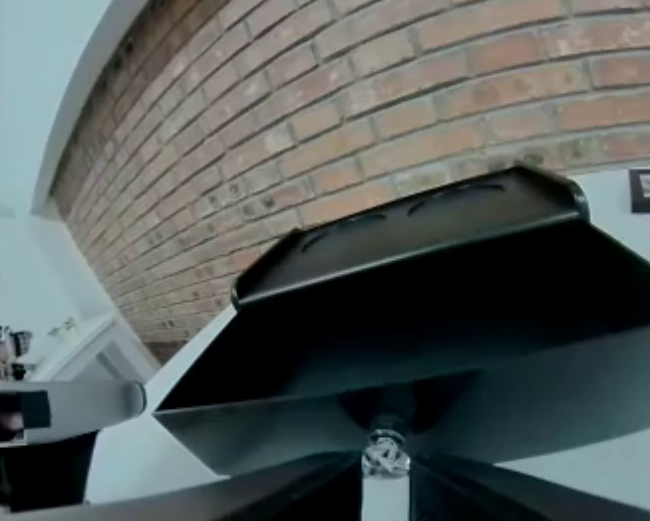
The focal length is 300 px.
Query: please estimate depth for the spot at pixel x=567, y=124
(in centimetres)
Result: 35.7
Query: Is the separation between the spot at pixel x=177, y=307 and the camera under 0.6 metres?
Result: no
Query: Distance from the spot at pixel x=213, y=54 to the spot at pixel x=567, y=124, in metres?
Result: 0.704
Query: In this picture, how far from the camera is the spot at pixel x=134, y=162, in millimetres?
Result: 915
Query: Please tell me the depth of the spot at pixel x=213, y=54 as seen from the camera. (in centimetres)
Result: 61.6
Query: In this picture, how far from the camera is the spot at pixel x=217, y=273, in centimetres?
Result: 95.8
